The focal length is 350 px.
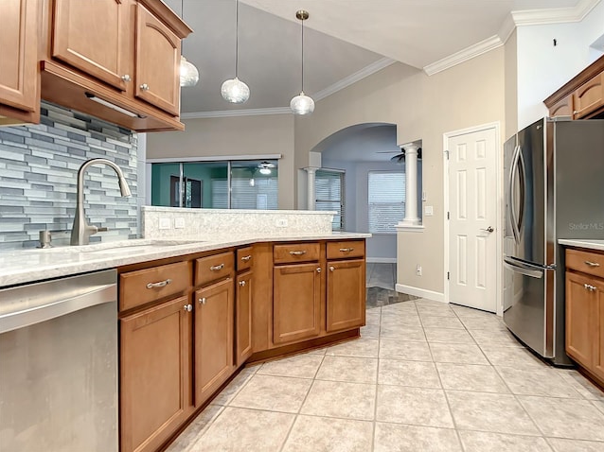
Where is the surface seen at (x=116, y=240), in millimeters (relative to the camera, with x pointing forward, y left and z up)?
(2041, 1070, -85)

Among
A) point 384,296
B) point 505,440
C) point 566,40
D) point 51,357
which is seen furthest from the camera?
point 384,296

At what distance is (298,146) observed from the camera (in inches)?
274

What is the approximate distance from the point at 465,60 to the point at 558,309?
2.92 metres

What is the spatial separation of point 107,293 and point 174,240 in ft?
3.78

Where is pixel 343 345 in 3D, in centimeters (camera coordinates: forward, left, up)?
(277, -32, -94)

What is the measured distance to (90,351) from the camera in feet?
3.46

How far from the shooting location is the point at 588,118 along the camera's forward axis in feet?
8.59

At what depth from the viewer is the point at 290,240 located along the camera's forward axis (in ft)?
8.00

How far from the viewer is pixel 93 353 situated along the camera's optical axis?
3.49ft

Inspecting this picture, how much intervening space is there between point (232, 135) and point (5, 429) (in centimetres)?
679

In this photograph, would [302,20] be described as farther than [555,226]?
Yes

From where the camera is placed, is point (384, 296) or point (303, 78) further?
point (303, 78)

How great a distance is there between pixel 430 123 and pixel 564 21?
5.05 feet

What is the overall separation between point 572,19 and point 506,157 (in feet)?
5.09

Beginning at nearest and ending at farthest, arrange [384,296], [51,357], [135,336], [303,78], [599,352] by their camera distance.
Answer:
[51,357] < [135,336] < [599,352] < [384,296] < [303,78]

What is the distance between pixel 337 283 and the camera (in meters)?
2.70

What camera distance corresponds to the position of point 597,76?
2480 millimetres

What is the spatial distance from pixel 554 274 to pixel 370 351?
1.35 metres

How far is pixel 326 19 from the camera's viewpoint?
348cm

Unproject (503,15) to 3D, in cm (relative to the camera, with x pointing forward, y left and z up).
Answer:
(328, -187, 196)

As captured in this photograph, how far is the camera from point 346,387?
81.3 inches

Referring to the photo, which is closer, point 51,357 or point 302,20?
point 51,357
